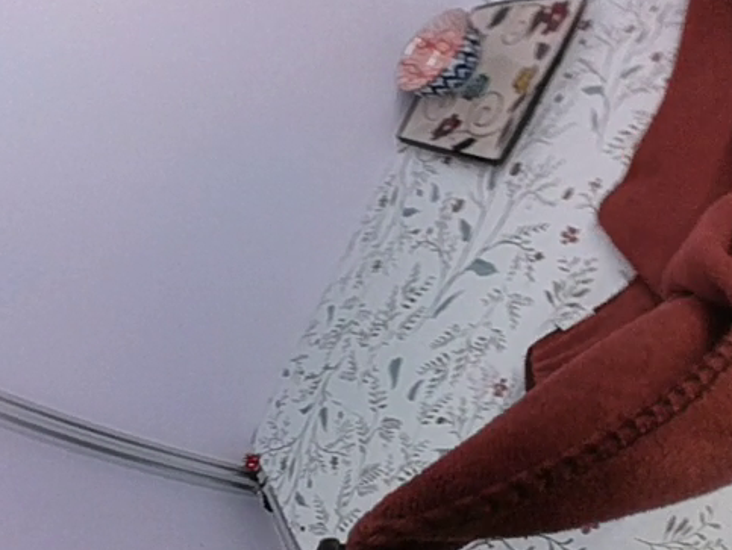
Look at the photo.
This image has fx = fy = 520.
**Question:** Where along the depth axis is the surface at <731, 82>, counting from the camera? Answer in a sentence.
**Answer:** The surface at <731, 82> lies at roughly 26.3cm from the camera.

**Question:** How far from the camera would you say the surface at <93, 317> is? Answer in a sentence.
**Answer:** In this image, the depth of the surface at <93, 317> is roughly 54.7cm.

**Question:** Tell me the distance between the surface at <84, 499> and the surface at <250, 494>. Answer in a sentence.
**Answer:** The real-world distance between the surface at <84, 499> and the surface at <250, 494> is approximately 25.3cm.

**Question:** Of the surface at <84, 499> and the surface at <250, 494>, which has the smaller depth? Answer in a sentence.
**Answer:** Between the surface at <84, 499> and the surface at <250, 494>, the one more in the foreground is the surface at <84, 499>.

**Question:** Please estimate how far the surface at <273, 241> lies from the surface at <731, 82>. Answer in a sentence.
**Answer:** The distance separating the surface at <273, 241> and the surface at <731, 82> is roughly 50.5cm.

